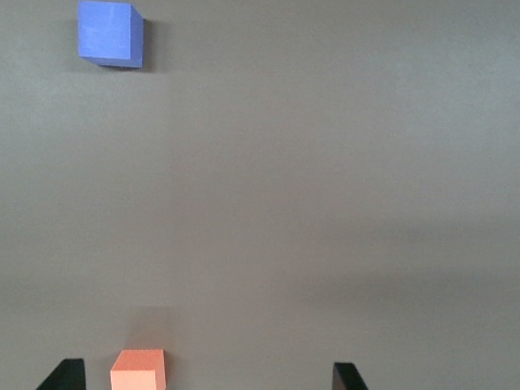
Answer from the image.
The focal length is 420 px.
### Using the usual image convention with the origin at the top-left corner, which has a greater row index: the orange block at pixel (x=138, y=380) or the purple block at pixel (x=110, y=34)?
the orange block

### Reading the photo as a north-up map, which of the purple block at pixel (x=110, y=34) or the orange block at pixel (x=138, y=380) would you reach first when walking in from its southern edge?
the orange block

